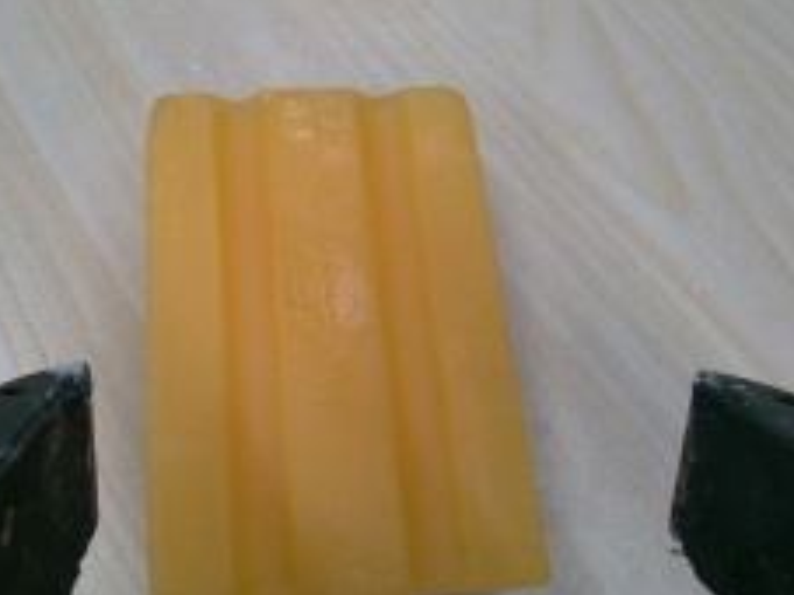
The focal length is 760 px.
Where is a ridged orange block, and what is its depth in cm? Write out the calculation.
Pixel: (334, 341)
Endpoints: (149, 358), (512, 343)
Size in pixels = √((512 - 149)² + (358 - 343)²) = 363 px
Physical size ≈ 7.0 cm
Depth = focal length · physical size / size in pixels = 760 · 7.0 / 363 = 14.7 cm
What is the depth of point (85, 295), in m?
0.181
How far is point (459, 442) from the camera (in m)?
0.142
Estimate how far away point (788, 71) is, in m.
0.210
